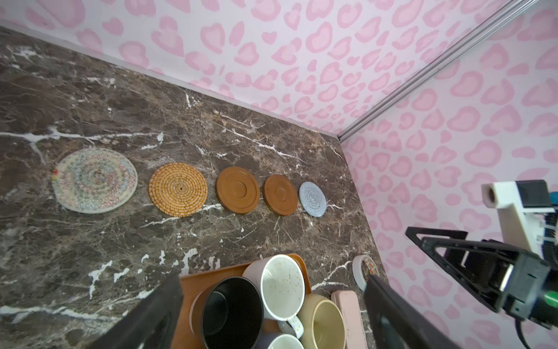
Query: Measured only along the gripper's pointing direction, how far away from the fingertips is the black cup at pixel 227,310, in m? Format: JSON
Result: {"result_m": 0.141}
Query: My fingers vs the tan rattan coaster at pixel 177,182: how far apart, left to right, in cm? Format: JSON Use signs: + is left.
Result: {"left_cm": 18.2}
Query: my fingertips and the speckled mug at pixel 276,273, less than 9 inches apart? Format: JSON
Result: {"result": false}
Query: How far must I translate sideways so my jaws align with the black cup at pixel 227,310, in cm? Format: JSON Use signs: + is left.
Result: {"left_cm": 7.3}
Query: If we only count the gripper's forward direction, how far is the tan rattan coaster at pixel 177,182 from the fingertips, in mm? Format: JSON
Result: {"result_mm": 279}
